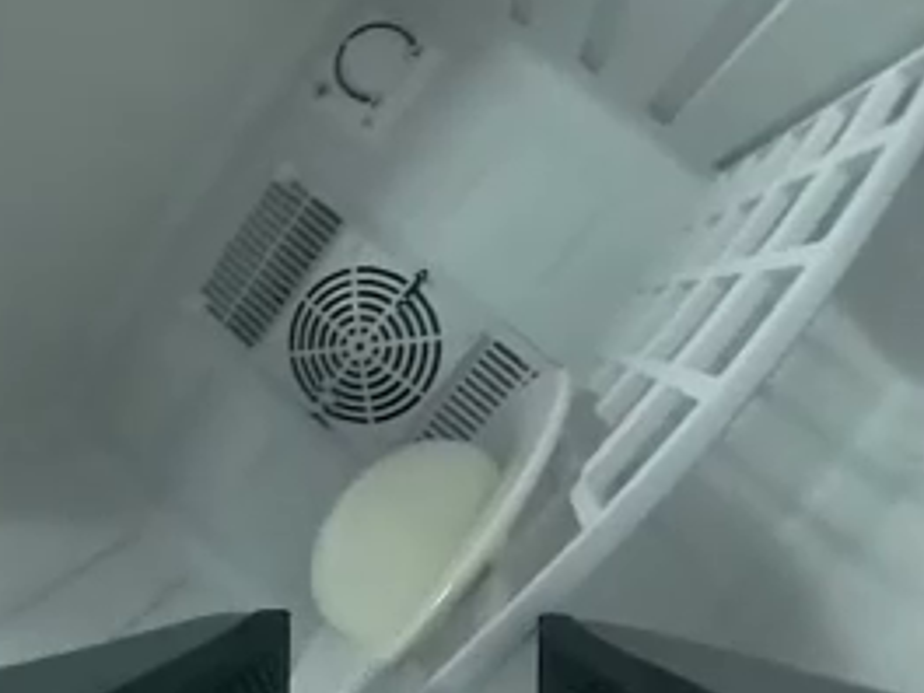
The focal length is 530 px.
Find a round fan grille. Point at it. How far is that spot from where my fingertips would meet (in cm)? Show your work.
Where the fingertips would meet: pixel (363, 613), depth ≈ 10.7 cm
Round fan grille: pixel (351, 334), depth ≈ 27.4 cm
Forward = object depth − fingertip depth = 27.4 − 10.7 = 16.7 cm
Right of the fingertips ≈ -1.6 cm
Down from the fingertips ≈ -6.9 cm
Distance = √(forward² + right² + down²) = √(16.7² + (-1.6)² + (-6.9)²) = 18.1 cm
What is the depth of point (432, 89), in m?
0.257
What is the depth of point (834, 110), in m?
0.124
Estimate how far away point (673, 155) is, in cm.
23.3
